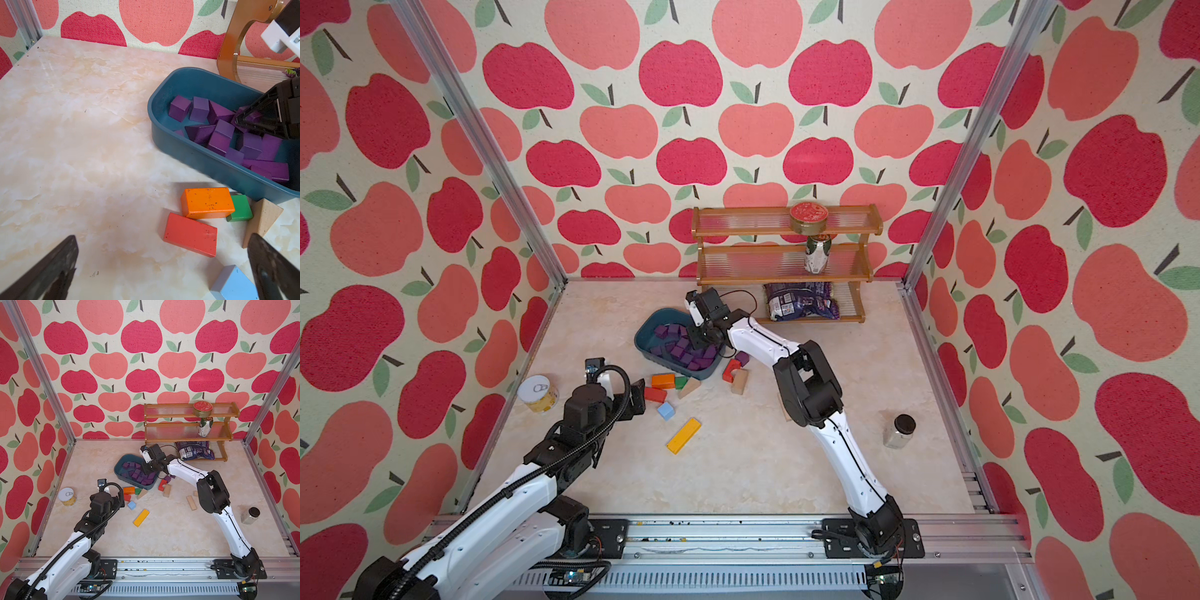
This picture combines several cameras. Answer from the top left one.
the storage bin at (185, 153) forward separation from the gripper tips along the gripper's axis: 143mm.
sideways move to the storage bin at (185, 153): Right by 35mm.
